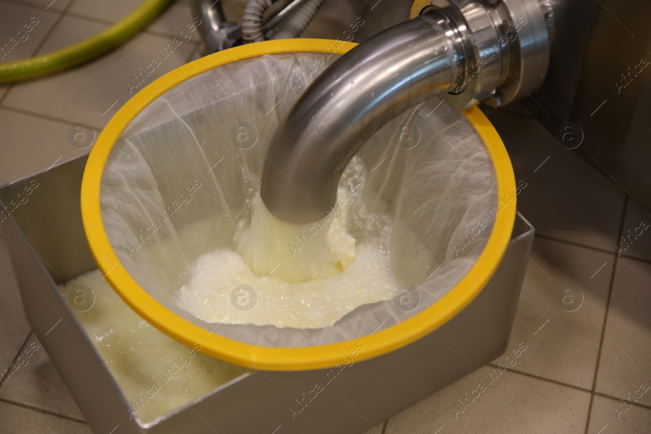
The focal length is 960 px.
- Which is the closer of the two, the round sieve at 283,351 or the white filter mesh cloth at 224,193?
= round sieve
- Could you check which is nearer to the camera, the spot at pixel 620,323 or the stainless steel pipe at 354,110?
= stainless steel pipe at 354,110
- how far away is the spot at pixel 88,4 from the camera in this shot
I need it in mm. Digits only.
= 1685
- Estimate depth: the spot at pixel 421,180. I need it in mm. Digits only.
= 1183
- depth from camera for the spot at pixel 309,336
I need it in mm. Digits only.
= 988
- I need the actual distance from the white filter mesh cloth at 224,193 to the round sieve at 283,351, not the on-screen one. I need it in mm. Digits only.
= 350
